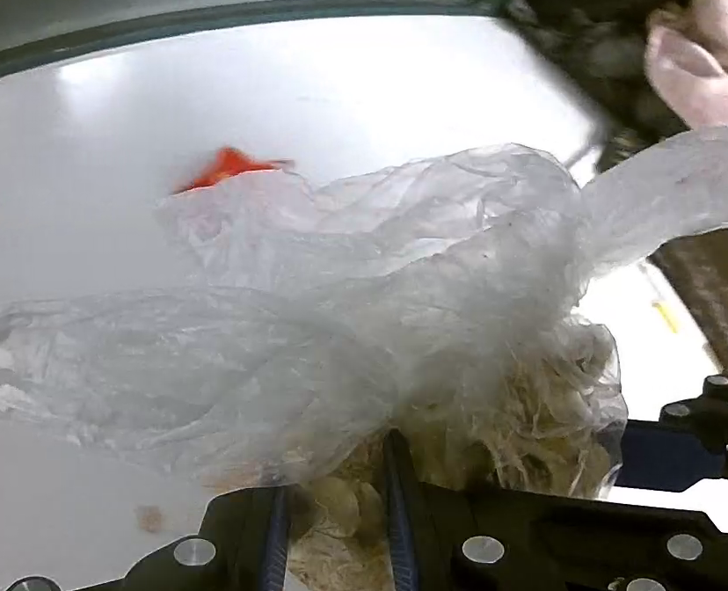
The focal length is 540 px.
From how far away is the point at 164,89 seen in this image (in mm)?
438

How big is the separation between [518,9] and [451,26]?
0.384 ft

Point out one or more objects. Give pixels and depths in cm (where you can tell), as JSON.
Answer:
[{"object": "thin clear plastic bag", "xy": [273, 315]}, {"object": "red wrapper", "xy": [228, 170]}, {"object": "white table", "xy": [34, 138], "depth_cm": 37.1}]

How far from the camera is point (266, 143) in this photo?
42.8cm

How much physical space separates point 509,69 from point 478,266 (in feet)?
1.868

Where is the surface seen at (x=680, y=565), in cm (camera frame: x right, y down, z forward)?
(5.1, 4.1, 6.7)

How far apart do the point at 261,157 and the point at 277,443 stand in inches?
13.30

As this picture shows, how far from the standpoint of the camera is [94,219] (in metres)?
0.345

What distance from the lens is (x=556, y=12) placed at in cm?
61.6

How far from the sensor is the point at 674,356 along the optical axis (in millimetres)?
419

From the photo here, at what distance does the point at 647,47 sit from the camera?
1.705 feet

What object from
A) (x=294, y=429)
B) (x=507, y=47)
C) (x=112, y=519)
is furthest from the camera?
(x=507, y=47)

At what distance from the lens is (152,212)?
1.186 ft

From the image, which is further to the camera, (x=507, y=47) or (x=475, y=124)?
(x=507, y=47)

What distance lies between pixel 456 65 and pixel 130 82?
0.357 meters

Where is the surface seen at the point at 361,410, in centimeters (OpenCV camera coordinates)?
(0.0, 2.6, 12.1)

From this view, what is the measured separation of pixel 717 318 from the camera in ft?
1.393

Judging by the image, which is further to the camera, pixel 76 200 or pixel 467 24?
pixel 467 24
